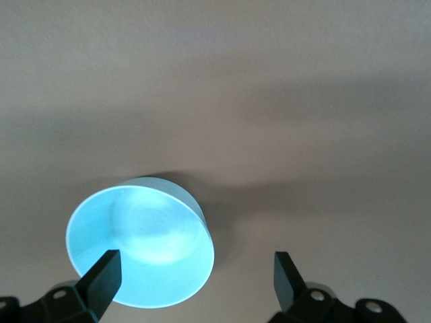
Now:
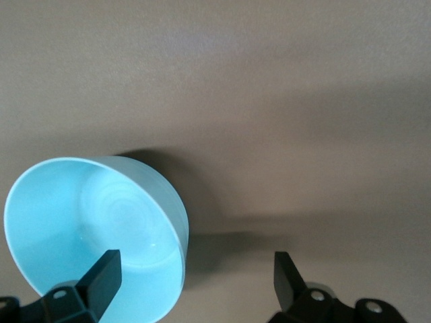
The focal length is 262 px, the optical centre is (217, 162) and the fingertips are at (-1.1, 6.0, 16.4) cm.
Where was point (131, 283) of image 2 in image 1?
[161, 272]
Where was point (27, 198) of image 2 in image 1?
[79, 223]
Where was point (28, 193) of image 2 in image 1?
[80, 219]
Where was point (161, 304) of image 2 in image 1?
[190, 285]
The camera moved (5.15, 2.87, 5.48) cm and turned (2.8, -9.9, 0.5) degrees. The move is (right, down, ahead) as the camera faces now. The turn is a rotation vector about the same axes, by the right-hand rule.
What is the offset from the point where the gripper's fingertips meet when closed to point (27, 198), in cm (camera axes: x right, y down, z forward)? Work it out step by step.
Match in image 1: (79, 223)
Lens distortion: small
With the camera's turn undone = (79, 223) rotated by (-2.8, 9.9, -0.5) degrees = (132, 233)
Shift in x = 132 - 27 = 105 px
Pixels from centre = 132 - 217 = -85 px
Depth = (focal length * move right - pixels from centre * move ahead) / shift = (262 * 5.15 - (-85) * 5.48) / 105 = (1349.3 - (-465.8)) / 105 = 1815.1 / 105 = 17.3 cm
Right of the camera ≈ -12.7 cm
Down from the camera ≈ 2.4 cm
Offset = (right, down, depth) - fingertips = (-12.7, 2.4, 17.3) - (-1.1, 6.0, 16.4) = (-11.6, -3.6, 0.9) cm
Between the fingers? no
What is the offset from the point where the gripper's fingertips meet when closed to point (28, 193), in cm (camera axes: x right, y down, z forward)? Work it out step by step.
Match in image 1: (80, 219)
Lens distortion: small
With the camera's turn undone = (80, 219) rotated by (-2.8, 9.9, -0.5) degrees = (133, 229)
Shift in x = 133 - 28 = 105 px
Pixels from centre = 133 - 217 = -84 px
Depth = (focal length * move right - pixels from centre * move ahead) / shift = (262 * 5.15 - (-84) * 5.48) / 105 = (1349.3 - (-460.32)) / 105 = 1809.62 / 105 = 17.2 cm
Right of the camera ≈ -12.6 cm
Down from the camera ≈ 2.1 cm
Offset = (right, down, depth) - fingertips = (-12.6, 2.1, 17.2) - (-1.1, 6.0, 16.4) = (-11.5, -3.9, 0.8) cm
Between the fingers? no
